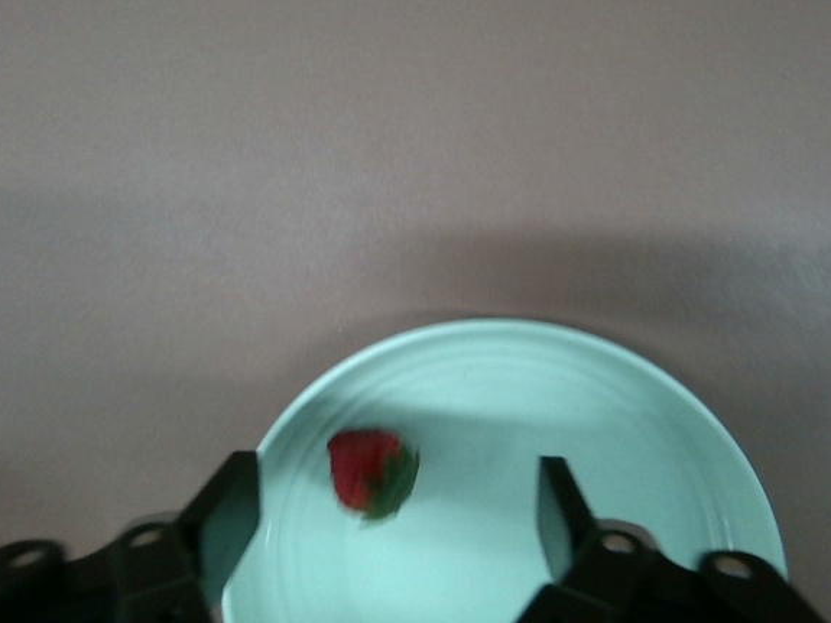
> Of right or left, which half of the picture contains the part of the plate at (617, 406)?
right
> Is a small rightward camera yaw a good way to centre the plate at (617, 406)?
yes
